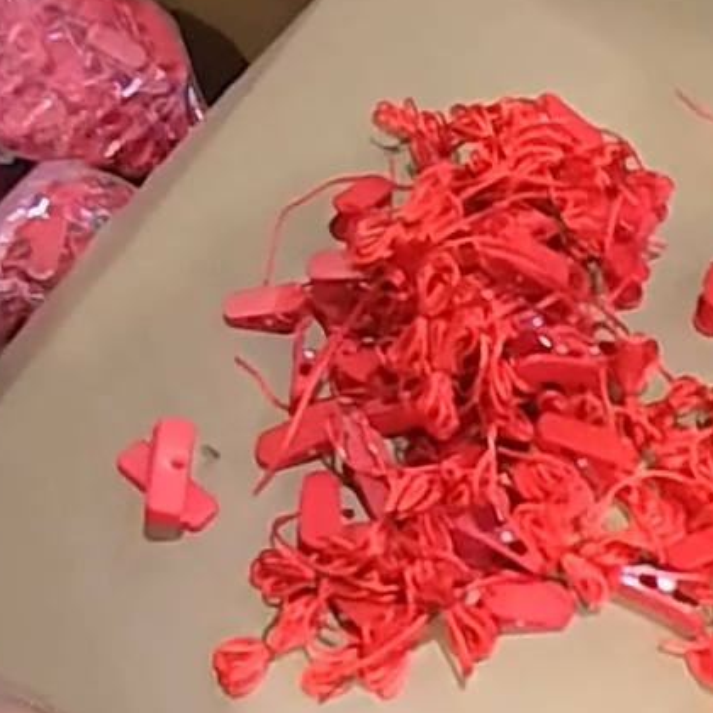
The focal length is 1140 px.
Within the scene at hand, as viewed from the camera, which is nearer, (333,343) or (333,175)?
(333,343)

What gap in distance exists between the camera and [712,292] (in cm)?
65.1

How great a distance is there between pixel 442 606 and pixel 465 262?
178 millimetres

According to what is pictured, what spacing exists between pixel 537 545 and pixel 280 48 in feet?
1.472

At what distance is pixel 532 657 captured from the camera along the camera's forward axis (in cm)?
55.3

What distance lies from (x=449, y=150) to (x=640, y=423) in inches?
8.32

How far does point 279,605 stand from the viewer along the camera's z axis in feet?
1.837

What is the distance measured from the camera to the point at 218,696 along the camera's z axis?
1.791 ft

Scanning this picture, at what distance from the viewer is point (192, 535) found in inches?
22.87

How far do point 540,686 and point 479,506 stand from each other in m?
0.089

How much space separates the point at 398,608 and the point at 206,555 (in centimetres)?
10.8

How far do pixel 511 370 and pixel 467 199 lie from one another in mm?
109

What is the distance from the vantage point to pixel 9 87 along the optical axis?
2.885ft

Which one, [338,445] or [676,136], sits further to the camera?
[676,136]

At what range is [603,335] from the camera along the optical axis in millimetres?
640

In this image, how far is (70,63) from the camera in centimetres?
88.7

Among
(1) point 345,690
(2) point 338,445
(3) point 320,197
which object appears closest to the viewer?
(1) point 345,690

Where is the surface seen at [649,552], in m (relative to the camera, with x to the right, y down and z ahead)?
(0.146, 0.097, 0.570)

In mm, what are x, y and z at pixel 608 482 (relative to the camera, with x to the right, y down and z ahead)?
(128, 64, 581)

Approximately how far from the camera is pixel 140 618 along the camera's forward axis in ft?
1.867

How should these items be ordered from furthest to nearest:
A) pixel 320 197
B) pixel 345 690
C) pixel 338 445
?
pixel 320 197, pixel 338 445, pixel 345 690

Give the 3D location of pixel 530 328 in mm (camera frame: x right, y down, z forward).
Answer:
(89, -14, 583)

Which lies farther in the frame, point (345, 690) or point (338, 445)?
point (338, 445)
